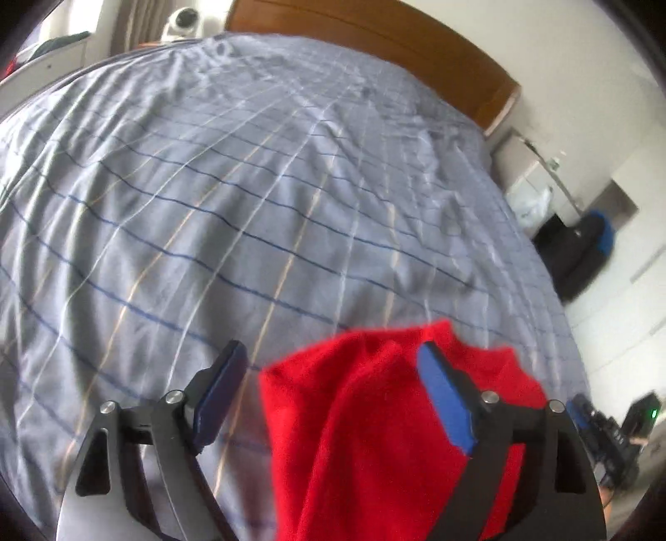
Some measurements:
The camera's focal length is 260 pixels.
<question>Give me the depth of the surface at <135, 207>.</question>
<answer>17.3 centimetres</answer>
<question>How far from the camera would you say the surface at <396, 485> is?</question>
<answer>13.2 centimetres</answer>
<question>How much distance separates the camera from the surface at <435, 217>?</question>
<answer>37.0 centimetres</answer>
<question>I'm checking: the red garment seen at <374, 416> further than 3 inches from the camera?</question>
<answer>yes</answer>
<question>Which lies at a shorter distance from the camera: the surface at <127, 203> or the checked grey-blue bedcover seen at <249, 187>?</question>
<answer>the surface at <127, 203></answer>
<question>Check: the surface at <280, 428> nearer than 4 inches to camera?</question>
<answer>no</answer>
